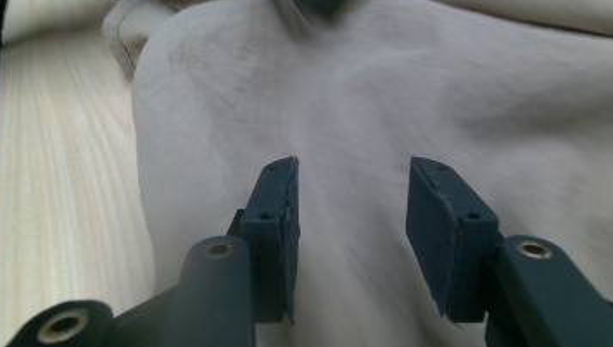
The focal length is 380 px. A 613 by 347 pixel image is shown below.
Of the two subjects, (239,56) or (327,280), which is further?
(239,56)

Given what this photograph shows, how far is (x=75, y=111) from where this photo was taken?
0.671 feet

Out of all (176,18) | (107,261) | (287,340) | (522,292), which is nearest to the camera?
(522,292)

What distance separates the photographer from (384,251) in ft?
0.410

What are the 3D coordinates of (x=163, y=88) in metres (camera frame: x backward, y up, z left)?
(-0.188, 0.042, 0.071)

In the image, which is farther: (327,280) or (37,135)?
(37,135)

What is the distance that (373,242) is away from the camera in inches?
5.09

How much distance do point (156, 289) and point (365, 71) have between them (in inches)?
5.23

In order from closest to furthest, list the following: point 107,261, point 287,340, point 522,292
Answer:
point 522,292 < point 287,340 < point 107,261

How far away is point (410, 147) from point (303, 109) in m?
0.056

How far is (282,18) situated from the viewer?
203mm

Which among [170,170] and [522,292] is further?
[170,170]

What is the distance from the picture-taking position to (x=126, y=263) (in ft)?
0.490

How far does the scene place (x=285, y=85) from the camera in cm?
19.2

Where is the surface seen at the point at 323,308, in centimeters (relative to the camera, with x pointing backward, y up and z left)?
(-11.9, -4.3, -0.6)

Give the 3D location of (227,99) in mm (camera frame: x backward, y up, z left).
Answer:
(-186, 37, 39)

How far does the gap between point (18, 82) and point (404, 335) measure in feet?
0.843

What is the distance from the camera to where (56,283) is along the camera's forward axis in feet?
0.496

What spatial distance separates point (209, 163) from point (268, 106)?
4.3cm

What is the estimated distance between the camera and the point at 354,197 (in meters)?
0.148

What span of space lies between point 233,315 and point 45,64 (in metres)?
0.249

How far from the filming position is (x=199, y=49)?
19.7 centimetres

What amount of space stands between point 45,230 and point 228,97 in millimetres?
99
